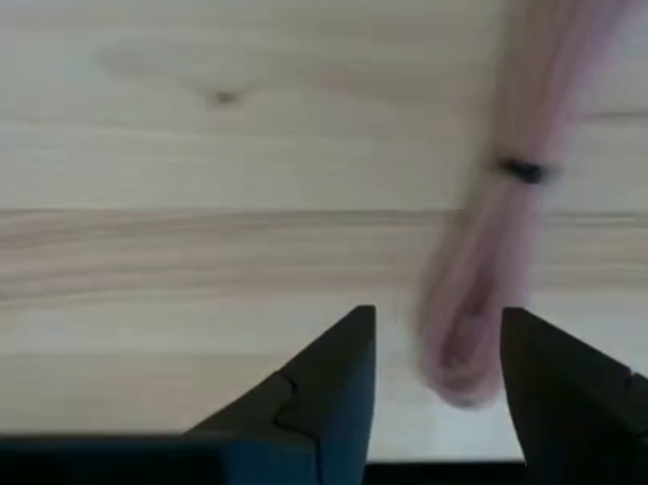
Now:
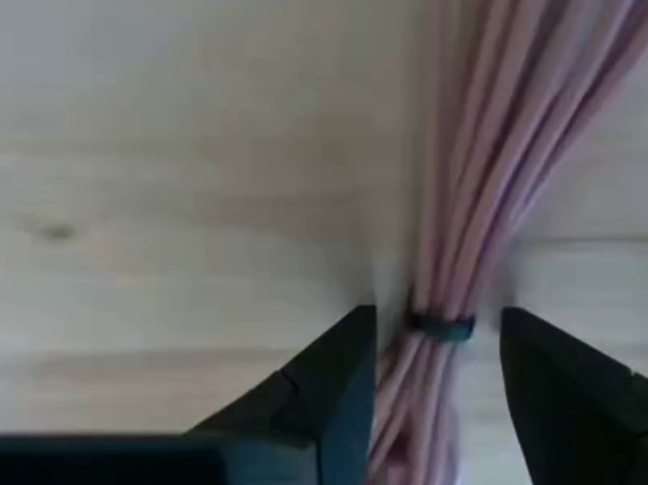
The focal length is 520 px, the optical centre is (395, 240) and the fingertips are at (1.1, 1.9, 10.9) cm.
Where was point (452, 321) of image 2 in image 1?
[535, 171]
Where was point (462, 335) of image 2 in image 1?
[541, 180]
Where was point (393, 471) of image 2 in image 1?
[466, 323]
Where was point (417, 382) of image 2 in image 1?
[495, 230]
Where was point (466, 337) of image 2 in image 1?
[546, 183]
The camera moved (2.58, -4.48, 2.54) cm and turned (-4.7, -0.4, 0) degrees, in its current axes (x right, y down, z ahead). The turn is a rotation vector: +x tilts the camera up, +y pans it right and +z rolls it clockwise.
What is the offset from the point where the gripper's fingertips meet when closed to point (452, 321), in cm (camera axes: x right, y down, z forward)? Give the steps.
Match in image 1: (535, 171)
Lens distortion: small
Corrected for the turn = (535, 171) rotated by (4.7, 0.4, 0) degrees = (541, 127)
Shift in y = 127 − 321 = -194 px
Pixels from centre = 127 − 240 = -113 px
Depth = (focal length × move down − pixels from centre × move ahead) ÷ shift = (520 × (-4.48) − (-113) × 2.54) ÷ (-194) = (-2329.6 − (-287.02)) ÷ (-194) = -2042.58 ÷ (-194) = 10.5 cm
Right of the camera = (x − centre x) × depth ÷ focal length = (452 − 395) × 10.5 ÷ 520 = 1.2 cm
Down from the camera = (y − centre y) × depth ÷ focal length = (321 − 240) × 10.5 ÷ 520 = 1.6 cm
From the fingertips = (right, down, depth) − fingertips = (1.2, 1.6, 10.5) − (1.1, 1.9, 10.9) = (0.1, -0.3, -0.4) cm
Between the fingers? yes
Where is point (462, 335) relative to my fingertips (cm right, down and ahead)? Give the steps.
Match in image 1: (541, 180)
Lens distortion: small
Corrected for the turn = (541, 180) rotated by (4.7, 0.4, 0) degrees = (547, 136)
Shift in y = 136 − 335 = -199 px
Pixels from centre = 136 − 240 = -104 px
Depth = (focal length × move down − pixels from centre × move ahead) ÷ shift = (520 × (-4.48) − (-104) × 2.54) ÷ (-199) = (-2329.6 − (-264.16)) ÷ (-199) = -2065.44 ÷ (-199) = 10.4 cm
Right of the camera = (x − centre x) × depth ÷ focal length = (462 − 395) × 10.4 ÷ 520 = 1.3 cm
Down from the camera = (y − centre y) × depth ÷ focal length = (335 − 240) × 10.4 ÷ 520 = 1.9 cm
From the fingertips = (right, down, depth) − fingertips = (1.3, 1.9, 10.4) − (1.1, 1.9, 10.9) = (0.2, 0.0, -0.5) cm
Between the fingers? yes
